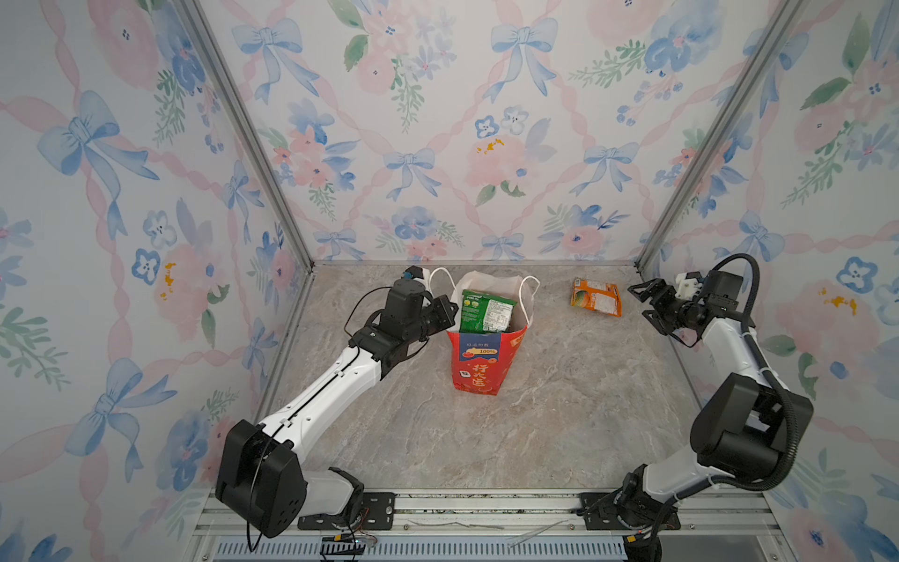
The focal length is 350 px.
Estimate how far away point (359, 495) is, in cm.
66.5
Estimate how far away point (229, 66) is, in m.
0.80
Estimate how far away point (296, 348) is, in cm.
102.8
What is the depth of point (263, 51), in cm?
77.7
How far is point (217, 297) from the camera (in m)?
0.79
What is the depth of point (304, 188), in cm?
103.7
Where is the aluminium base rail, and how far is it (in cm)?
(432, 525), 74.0 cm
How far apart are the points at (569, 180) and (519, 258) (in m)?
0.33
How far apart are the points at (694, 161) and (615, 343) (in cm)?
54.8
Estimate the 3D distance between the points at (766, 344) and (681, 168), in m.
0.52
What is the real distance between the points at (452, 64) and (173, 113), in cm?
58.2
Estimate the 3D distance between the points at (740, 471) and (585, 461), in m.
0.39
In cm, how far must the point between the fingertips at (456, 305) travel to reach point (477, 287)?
10.5
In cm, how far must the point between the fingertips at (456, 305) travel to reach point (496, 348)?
13.2
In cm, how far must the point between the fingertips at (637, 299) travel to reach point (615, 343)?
19.3
